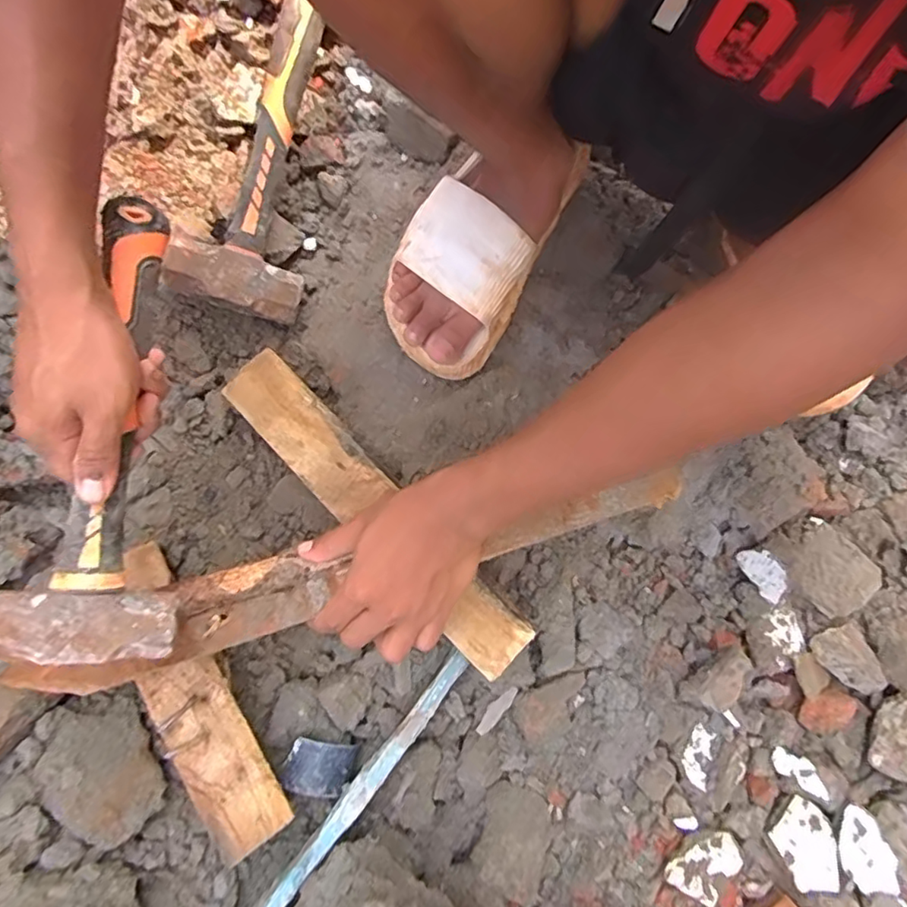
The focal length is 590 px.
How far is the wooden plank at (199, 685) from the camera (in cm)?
47.2
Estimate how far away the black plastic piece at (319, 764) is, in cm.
49.3
